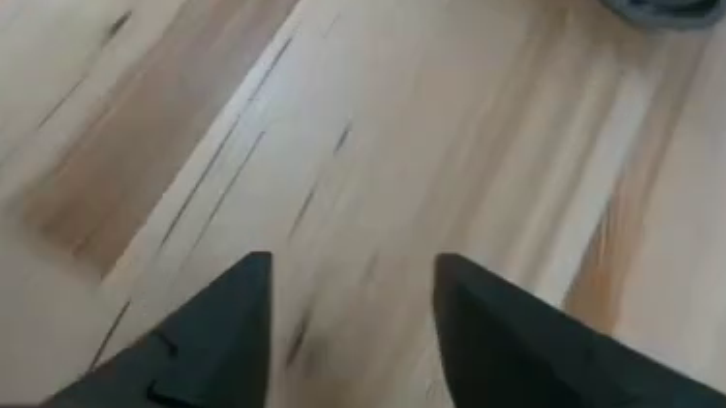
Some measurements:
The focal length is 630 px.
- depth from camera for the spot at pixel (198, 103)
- 5 in
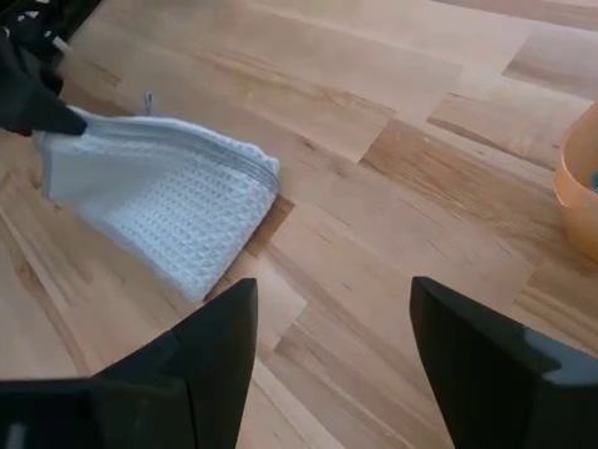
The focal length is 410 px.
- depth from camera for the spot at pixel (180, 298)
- 11 in
